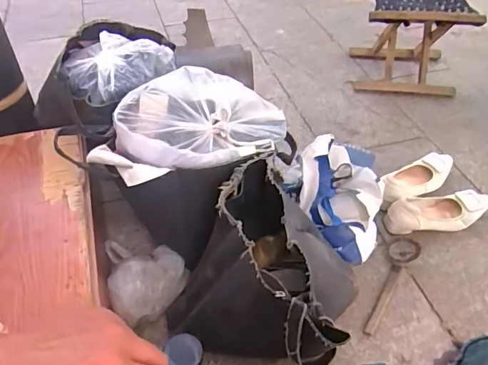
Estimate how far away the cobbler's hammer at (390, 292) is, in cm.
82.6
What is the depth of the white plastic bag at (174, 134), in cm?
75.1
